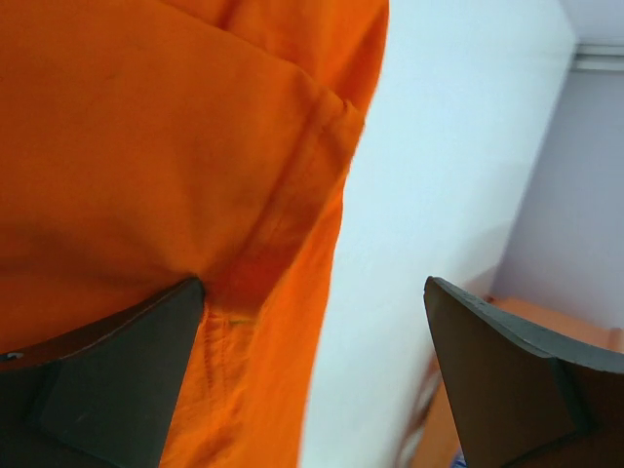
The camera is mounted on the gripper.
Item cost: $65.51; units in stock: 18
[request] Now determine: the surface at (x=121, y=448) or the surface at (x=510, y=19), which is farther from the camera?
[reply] surface at (x=510, y=19)
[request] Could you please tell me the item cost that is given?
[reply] $65.51
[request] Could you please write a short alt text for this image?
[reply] A close-up from a gripper camera shows bright orange fabric with a hemmed edge lying on a white surface.
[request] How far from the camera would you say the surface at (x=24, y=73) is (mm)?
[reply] 88
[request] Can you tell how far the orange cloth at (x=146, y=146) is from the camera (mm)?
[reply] 111
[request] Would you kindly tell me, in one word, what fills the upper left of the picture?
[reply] Cloth
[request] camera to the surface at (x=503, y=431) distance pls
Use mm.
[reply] 86
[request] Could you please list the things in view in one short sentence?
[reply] In view are an orange cloth, a white surface, two dark gripper fingers and a blurry brownish-orange object at the lower right.
